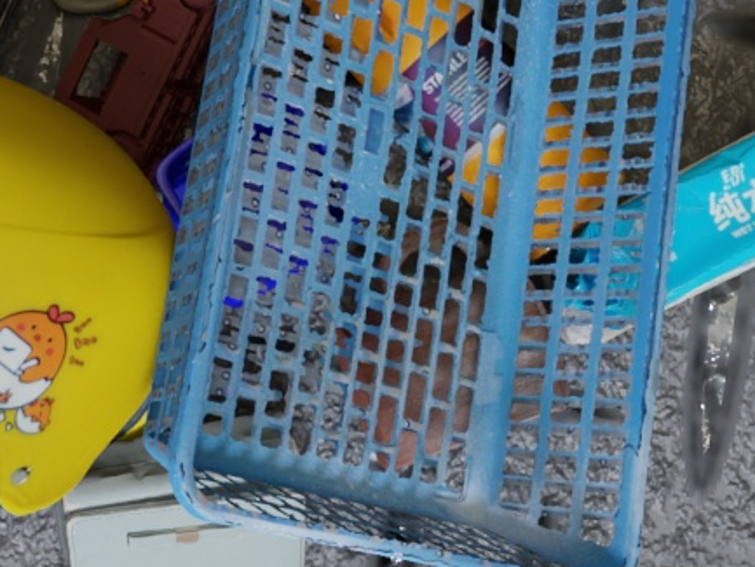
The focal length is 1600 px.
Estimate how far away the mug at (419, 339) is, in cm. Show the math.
Edges: (440, 209), (396, 471)
Actual span ≈ 14.5 cm
Apparent span = √((440 - 396)² + (471 - 209)²) = 266 px
Depth = focal length × actual span / apparent span = 1600 × 14.5 / 266 = 87.2 cm
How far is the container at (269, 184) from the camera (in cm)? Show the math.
Edges: (185, 139), (276, 295)
Actual span ≈ 9.8 cm
Apparent span = √((276 - 185)² + (295 - 139)²) = 181 px
Depth = focal length × actual span / apparent span = 1600 × 9.8 / 181 = 86.6 cm
